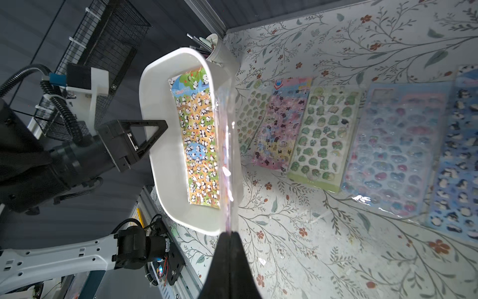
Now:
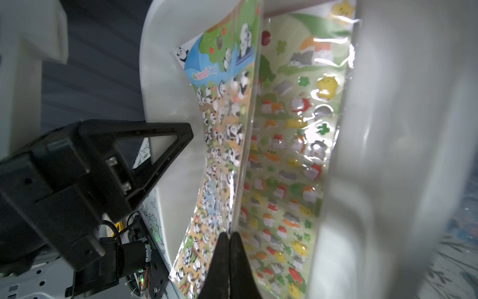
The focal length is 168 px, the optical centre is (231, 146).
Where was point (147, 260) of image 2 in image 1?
[166, 250]
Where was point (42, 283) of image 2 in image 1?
[98, 249]
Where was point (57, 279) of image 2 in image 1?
[109, 249]
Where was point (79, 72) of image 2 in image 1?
[128, 110]
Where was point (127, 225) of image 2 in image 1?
[150, 223]
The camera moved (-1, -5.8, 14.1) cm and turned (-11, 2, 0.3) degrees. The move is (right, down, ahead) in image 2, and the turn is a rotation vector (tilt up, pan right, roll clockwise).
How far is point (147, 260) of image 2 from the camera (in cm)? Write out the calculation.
Match in image 1: (166, 250)
Lens distortion: small, but non-square pixels can throw off triangulation
Depth ≈ 40.9 cm
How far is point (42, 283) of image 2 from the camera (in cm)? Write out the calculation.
Match in image 1: (98, 249)
Lens distortion: small, but non-square pixels can throw off triangulation
Depth ≈ 26.9 cm
